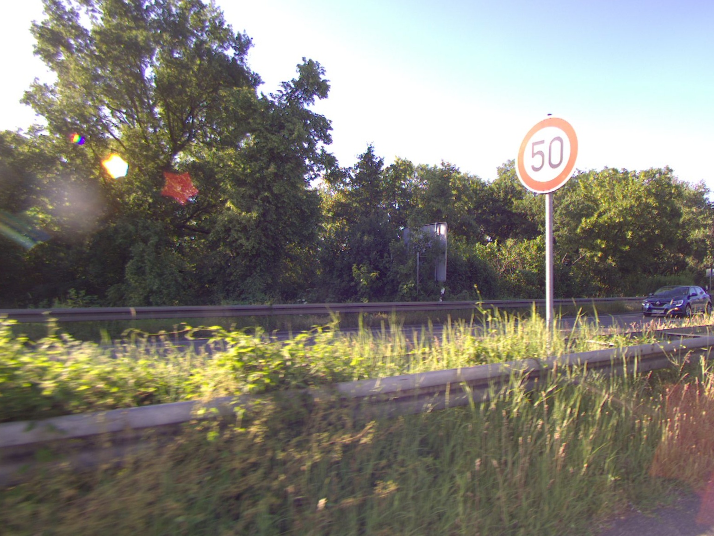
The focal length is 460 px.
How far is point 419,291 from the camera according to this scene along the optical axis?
1740 cm

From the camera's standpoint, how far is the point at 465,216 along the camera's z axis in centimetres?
4594

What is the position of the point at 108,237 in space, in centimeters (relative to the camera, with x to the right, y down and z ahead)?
(-1136, -135, 2127)

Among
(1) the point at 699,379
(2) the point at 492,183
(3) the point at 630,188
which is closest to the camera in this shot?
(1) the point at 699,379

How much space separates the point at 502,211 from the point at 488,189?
6.10 meters

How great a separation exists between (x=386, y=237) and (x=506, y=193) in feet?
158

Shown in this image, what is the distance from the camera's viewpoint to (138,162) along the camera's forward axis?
23.5 meters

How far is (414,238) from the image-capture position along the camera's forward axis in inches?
691

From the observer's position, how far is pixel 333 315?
1501 centimetres

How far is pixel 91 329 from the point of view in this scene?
11.3m

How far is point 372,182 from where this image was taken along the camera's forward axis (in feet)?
151

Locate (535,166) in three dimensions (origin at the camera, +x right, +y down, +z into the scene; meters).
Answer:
(1.86, -1.01, 4.70)

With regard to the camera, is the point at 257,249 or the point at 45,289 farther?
the point at 45,289

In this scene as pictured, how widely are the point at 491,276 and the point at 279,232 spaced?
36.0 feet

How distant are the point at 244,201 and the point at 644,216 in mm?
24656

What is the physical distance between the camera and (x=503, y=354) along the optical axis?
156 inches

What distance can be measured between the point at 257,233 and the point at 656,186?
82.3 ft

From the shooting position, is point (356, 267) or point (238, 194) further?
point (238, 194)

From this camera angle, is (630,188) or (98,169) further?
(630,188)

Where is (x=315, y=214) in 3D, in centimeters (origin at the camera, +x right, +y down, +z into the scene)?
(-199, -249, 2235)

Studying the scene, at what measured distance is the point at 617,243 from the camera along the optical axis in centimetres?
2871

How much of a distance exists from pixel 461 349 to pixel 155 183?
76.2 ft

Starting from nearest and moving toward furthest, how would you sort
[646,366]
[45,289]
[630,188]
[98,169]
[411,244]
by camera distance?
1. [646,366]
2. [411,244]
3. [98,169]
4. [45,289]
5. [630,188]
